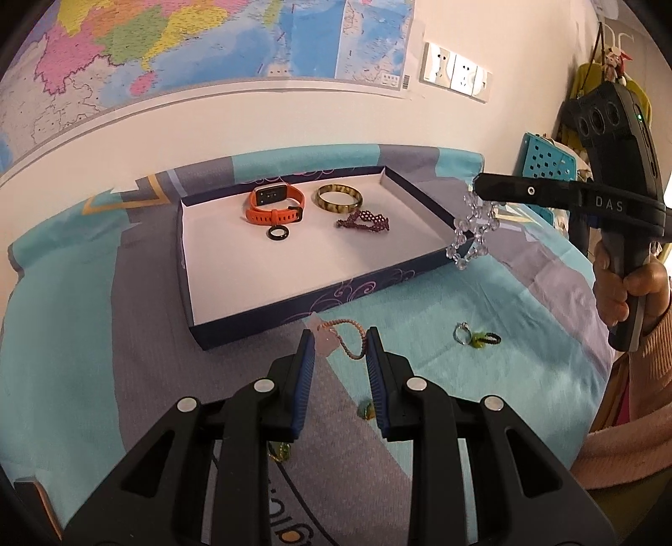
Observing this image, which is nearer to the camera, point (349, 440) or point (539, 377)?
point (349, 440)

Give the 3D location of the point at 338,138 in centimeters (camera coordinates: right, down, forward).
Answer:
(0.0, -22.0, 39.1)

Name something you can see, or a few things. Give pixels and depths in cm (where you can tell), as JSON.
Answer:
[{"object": "clear crystal bead bracelet", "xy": [473, 229]}, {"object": "orange smartwatch", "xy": [275, 204]}, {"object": "pink cord charm", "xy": [336, 338]}, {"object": "bedspread", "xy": [504, 336], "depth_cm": 20.6}, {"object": "shallow box", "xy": [189, 269]}]

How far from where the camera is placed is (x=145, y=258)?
21.7cm

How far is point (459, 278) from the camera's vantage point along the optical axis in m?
0.26

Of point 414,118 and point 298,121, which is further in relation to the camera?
point 414,118

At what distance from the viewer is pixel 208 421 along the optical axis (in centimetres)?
6.2

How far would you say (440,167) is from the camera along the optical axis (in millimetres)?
520

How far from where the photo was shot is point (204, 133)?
0.28m

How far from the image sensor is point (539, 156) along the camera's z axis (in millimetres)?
627

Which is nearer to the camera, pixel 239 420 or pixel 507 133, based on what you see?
pixel 239 420

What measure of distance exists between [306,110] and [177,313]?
0.33 metres

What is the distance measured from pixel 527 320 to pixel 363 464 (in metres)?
0.23

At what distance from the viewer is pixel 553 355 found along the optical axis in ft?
0.62

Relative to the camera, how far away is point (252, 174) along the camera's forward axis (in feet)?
1.10

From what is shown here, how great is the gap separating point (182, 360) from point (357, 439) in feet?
0.44

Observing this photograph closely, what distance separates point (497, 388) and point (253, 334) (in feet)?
0.66

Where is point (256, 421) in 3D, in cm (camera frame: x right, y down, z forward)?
(-2.3, 4.2, 6.0)
